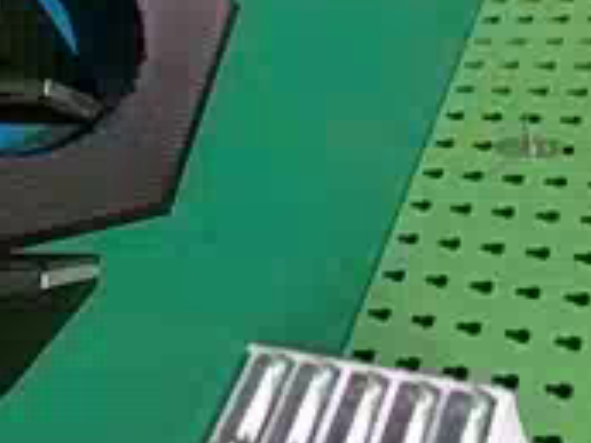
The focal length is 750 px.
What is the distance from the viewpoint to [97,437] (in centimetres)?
50.4

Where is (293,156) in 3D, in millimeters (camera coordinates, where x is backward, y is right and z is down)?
(-671, 0, -59)

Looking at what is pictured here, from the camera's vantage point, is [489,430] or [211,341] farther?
[211,341]

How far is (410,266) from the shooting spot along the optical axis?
81.3 cm

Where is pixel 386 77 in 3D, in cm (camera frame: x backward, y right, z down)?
(-81.6, 10.2, -16.1)

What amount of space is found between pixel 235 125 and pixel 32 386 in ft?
0.807

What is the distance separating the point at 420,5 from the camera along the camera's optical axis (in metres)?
0.882

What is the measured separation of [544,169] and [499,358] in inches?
9.65

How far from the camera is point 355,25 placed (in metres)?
0.749

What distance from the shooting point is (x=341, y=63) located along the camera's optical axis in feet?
2.400

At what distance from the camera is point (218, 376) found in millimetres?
601

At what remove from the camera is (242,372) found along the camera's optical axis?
624mm

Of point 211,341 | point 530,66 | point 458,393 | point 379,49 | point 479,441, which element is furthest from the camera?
point 530,66

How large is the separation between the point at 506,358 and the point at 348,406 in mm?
210

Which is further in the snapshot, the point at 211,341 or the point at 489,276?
the point at 489,276

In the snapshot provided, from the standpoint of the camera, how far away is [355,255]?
0.779m

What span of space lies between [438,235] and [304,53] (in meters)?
0.272
